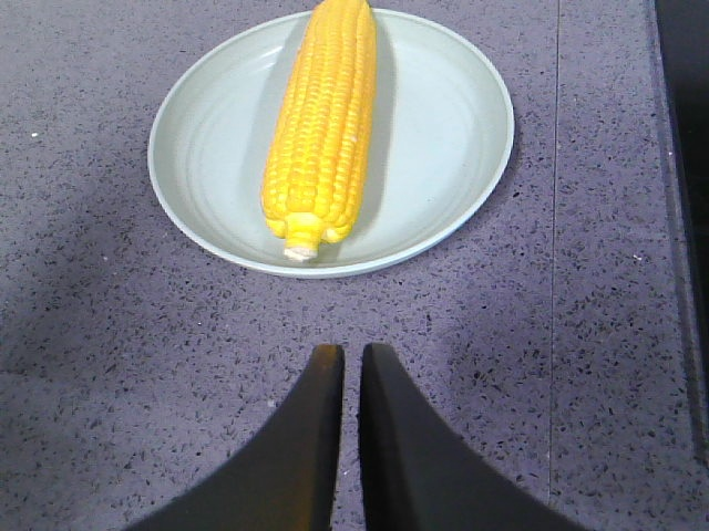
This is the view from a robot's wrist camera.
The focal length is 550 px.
the green plate seen at (443, 133) range from camera = 30.4 cm.
the surface at (92, 164) or the surface at (306, 201) in front = The surface at (306, 201).
camera depth of the surface at (129, 207) = 30.9 cm.
more remote of the surface at (692, 250) and the surface at (411, 408) = The surface at (692, 250).
the surface at (534, 328) vs the surface at (675, 77) farther = The surface at (675, 77).
real distance the surface at (675, 77) to the green plate seen at (443, 133) = 13.2 cm.
